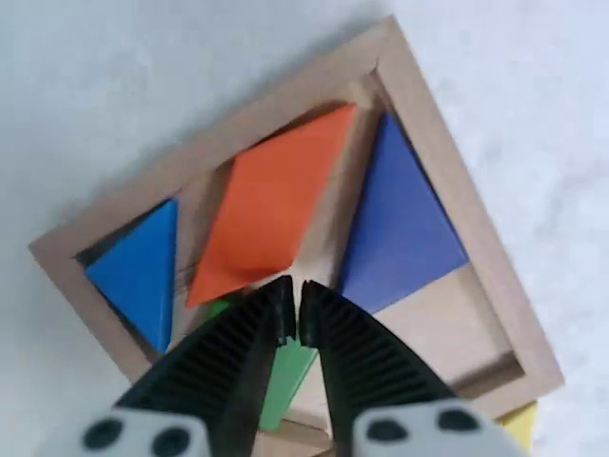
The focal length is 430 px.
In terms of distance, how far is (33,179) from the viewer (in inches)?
5.05

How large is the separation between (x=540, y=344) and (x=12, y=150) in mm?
171

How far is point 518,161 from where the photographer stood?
0.122 m

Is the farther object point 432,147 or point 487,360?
point 487,360

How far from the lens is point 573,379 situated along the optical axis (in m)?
0.146

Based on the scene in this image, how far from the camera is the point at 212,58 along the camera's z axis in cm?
11.6

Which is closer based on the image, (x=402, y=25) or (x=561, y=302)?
(x=402, y=25)

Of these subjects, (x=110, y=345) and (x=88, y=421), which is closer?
(x=88, y=421)

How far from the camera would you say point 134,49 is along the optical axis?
0.378ft

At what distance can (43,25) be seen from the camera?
0.114m

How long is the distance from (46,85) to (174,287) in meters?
0.068

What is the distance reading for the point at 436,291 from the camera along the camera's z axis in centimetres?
13.5

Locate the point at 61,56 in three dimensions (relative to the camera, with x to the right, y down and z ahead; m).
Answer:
(-0.068, -0.046, 0.116)

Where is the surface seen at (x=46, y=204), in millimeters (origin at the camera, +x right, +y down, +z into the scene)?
(-81, -7, 130)

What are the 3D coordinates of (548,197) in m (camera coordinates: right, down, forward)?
(0.068, -0.009, 0.126)

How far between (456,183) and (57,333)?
13.5cm

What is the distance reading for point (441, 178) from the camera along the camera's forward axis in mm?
120

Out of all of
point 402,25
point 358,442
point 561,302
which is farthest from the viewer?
point 561,302

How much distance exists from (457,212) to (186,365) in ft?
0.269

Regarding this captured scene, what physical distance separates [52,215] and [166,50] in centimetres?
6.1

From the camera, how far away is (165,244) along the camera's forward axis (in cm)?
12.6

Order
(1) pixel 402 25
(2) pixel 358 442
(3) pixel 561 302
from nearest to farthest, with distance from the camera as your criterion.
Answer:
1. (2) pixel 358 442
2. (1) pixel 402 25
3. (3) pixel 561 302

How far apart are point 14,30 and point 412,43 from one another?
0.346ft
